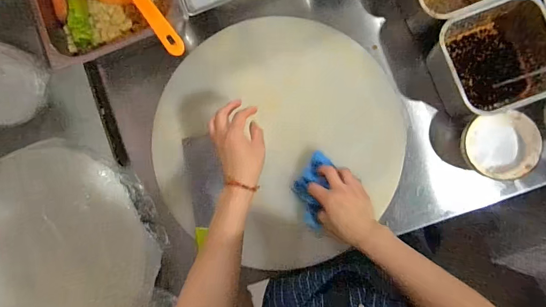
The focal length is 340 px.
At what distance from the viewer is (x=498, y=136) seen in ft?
1.901

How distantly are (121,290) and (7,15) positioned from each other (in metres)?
0.603

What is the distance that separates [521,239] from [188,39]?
92.3 cm

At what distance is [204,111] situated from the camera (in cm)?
67.3

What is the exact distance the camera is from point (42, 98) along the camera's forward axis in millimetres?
670

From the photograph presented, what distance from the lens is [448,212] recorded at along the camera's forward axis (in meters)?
0.612

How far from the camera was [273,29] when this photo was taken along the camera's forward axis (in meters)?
0.674

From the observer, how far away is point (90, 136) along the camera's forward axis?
66.0 centimetres

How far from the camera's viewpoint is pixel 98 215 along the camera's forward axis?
2.006 ft

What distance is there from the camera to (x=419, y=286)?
0.442 meters

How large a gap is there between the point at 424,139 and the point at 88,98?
24.88 inches

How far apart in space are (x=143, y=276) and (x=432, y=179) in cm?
54.3

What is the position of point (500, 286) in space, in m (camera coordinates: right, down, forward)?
(0.626, 0.368, 0.951)

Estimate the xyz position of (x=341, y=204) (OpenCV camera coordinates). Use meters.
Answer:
(0.108, 0.080, 0.540)

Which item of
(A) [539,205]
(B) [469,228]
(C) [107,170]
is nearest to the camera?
(C) [107,170]

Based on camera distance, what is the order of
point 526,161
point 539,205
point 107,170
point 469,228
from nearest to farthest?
point 526,161
point 107,170
point 539,205
point 469,228

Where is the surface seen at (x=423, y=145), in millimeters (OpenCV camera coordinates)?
(272, -15, 625)

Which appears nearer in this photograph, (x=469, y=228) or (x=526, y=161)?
(x=526, y=161)

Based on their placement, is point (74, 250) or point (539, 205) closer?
point (74, 250)

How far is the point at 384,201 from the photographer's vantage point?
616mm

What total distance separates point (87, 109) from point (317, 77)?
44.3 centimetres

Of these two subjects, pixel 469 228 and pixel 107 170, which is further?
pixel 469 228

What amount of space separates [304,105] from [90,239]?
45.2cm
